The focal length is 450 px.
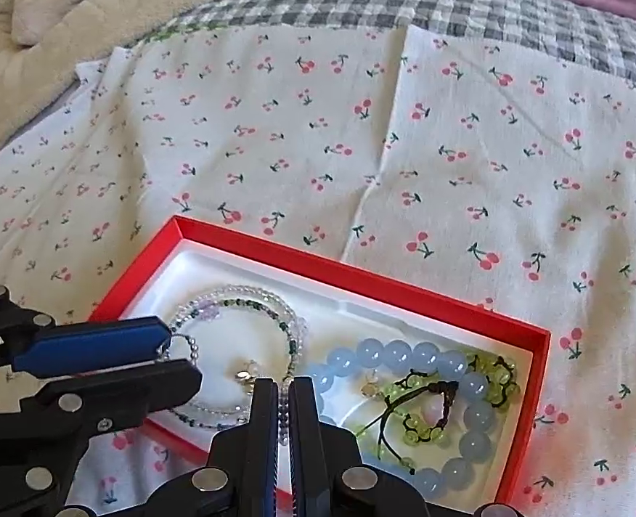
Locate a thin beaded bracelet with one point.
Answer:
[276, 311]

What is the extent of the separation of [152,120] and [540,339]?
1.024ft

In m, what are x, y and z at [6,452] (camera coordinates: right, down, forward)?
(-0.078, 0.049, 0.085)

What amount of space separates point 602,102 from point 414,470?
0.935 feet

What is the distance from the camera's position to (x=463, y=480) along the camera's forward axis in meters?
0.137

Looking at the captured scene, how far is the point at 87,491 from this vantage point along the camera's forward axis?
17.9 centimetres

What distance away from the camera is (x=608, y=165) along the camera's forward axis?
25.3cm

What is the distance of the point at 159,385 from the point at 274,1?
1.348ft

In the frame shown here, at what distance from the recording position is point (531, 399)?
141 mm

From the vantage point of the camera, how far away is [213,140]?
32.5 centimetres

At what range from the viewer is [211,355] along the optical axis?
0.596 ft

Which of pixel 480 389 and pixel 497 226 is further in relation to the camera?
pixel 497 226

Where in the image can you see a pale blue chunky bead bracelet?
(428, 359)

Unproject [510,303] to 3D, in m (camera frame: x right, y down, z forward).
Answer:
(0.099, 0.022, 0.214)

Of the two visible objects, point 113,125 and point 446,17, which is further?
point 113,125

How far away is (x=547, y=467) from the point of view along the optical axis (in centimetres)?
16.2

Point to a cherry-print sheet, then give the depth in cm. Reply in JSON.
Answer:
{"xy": [610, 239], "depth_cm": 21.5}

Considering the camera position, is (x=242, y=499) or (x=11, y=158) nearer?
(x=242, y=499)

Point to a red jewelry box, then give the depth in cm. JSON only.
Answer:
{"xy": [523, 420], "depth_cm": 13.9}

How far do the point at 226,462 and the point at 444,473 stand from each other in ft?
0.299

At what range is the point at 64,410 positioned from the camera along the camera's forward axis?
102 millimetres
